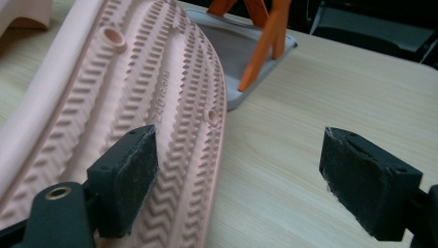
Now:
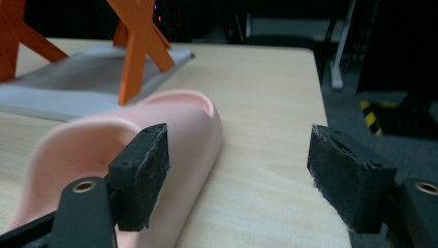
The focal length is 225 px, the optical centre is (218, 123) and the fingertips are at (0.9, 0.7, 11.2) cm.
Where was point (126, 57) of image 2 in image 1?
[259, 38]
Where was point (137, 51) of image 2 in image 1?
[271, 34]
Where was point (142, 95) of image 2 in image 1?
[256, 83]
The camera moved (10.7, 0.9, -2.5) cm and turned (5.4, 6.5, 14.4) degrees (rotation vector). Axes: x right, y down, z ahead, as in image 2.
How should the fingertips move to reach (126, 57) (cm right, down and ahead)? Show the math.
Same point in image 1: (259, 38)
Lens distortion: small
Corrected for the turn = (259, 38) rotated by (-5.4, -6.5, -14.4) degrees = (214, 58)
Disparity in x = 214 - 126 = 88 px
Pixels from centre = 214 - 218 = -4 px
Depth = (focal length · move right - pixels from centre · move ahead) / disparity = (225 · 10.7 - (-4) · (-2.5)) / 88 = (2407.5 - 10) / 88 = 2397.5 / 88 = 27.2 cm
Right of the camera = (x - centre x) · depth / focal length = (126 - 218) · 27.2 / 225 = -11.1 cm
Down from the camera = (y - centre y) · depth / focal length = (57 - 123) · 27.2 / 225 = -8.0 cm
Offset = (right, down, depth) - fingertips = (-11.1, -8.0, 27.2) - (0.9, 0.7, 11.2) = (-12.0, -8.7, 16.0) cm
Would closing now pinch that exact spot? no
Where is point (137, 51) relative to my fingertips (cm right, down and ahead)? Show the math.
Same point in image 1: (271, 34)
Lens distortion: small
Corrected for the turn = (271, 34) rotated by (-5.4, -6.5, -14.4) degrees = (224, 52)
Disparity in x = 224 - 137 = 87 px
Pixels from centre = 224 - 218 = 6 px
Depth = (focal length · move right - pixels from centre · move ahead) / disparity = (225 · 10.7 - 6 · (-2.5)) / 87 = (2407.5 - (-15)) / 87 = 2422.5 / 87 = 27.8 cm
Right of the camera = (x - centre x) · depth / focal length = (137 - 218) · 27.8 / 225 = -10.0 cm
Down from the camera = (y - centre y) · depth / focal length = (51 - 123) · 27.8 / 225 = -8.9 cm
Offset = (right, down, depth) - fingertips = (-10.0, -8.9, 27.8) - (0.9, 0.7, 11.2) = (-10.9, -9.6, 16.6) cm
Would closing now pinch that exact spot? no
